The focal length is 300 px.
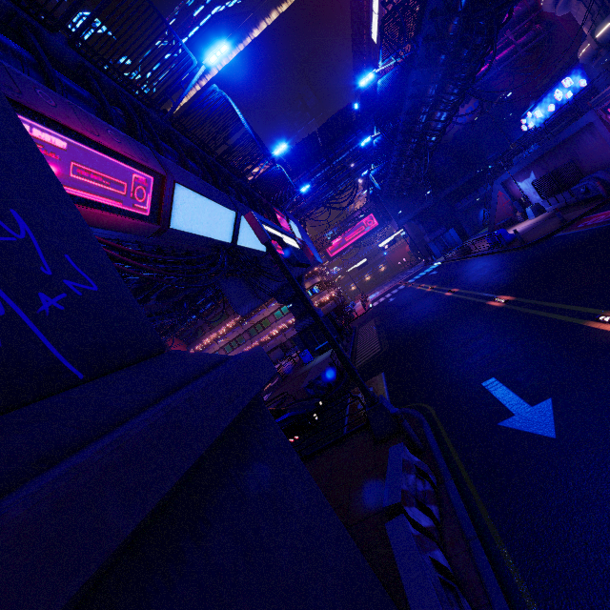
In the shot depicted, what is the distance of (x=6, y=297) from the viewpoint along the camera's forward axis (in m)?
2.39

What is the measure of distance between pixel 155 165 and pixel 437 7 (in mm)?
14895

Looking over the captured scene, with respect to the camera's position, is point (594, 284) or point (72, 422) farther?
point (594, 284)

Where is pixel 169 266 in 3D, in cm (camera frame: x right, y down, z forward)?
(-659, -187, 1479)

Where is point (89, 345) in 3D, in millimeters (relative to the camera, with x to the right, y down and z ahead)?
(-1959, 368, 2768)

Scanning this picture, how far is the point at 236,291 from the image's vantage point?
3147cm

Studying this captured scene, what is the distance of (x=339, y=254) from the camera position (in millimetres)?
67688

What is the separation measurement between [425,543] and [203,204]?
35.8 ft

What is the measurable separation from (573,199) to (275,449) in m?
28.0

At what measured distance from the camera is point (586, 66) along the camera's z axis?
28562 mm

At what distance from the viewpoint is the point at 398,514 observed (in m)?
4.50

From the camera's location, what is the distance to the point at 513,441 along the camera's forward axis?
18.7 feet

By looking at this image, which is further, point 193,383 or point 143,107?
point 143,107

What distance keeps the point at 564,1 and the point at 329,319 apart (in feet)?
92.9

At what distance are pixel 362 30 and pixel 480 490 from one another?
276 ft

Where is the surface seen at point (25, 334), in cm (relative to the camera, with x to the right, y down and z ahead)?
(-216, 22, 236)

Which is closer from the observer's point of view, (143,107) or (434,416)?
(434,416)

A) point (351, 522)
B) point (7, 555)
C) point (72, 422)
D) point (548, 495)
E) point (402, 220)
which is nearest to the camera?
point (7, 555)

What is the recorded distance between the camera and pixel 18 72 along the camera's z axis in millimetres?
5316

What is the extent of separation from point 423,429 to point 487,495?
8.03 feet

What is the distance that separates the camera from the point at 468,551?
13.7 feet

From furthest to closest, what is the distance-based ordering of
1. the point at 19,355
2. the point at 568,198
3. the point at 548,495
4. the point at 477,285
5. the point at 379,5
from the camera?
the point at 379,5, the point at 568,198, the point at 477,285, the point at 548,495, the point at 19,355

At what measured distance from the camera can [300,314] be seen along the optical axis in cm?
3028
